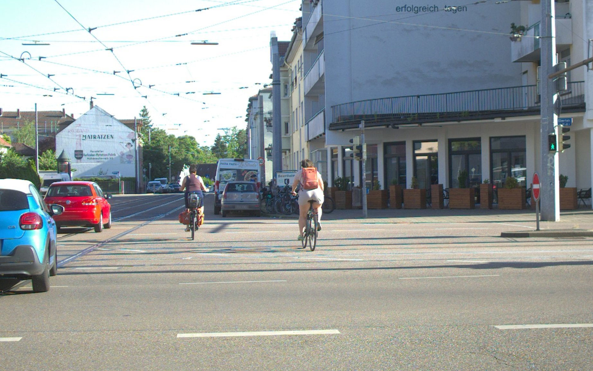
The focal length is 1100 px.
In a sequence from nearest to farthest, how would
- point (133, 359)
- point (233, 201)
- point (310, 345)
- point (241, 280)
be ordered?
1. point (133, 359)
2. point (310, 345)
3. point (241, 280)
4. point (233, 201)

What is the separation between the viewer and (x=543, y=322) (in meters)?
11.0

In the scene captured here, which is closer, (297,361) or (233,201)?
(297,361)

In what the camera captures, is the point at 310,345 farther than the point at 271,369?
Yes

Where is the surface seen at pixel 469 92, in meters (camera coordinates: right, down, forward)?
(8.21, -4.37, 52.33)

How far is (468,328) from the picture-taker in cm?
1054

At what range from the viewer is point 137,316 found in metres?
11.7

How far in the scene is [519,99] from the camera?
172ft

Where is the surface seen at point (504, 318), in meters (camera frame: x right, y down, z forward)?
(2.12, 1.35, 11.28)

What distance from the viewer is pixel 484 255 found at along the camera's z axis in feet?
62.8

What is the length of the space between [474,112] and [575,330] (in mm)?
34185

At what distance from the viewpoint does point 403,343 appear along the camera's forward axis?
960cm

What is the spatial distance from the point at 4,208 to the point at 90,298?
1520mm

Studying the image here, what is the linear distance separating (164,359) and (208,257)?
1070 cm

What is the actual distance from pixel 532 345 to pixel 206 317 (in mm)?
3676

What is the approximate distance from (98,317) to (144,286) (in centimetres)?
299

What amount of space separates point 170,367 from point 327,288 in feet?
19.4

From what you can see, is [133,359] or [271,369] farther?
[133,359]

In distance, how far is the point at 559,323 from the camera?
35.9 ft

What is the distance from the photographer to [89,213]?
30.2m

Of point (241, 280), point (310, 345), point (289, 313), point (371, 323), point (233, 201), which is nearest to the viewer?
point (310, 345)

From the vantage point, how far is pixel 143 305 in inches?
500

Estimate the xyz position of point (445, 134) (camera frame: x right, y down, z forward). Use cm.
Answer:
(663, -226, 4907)
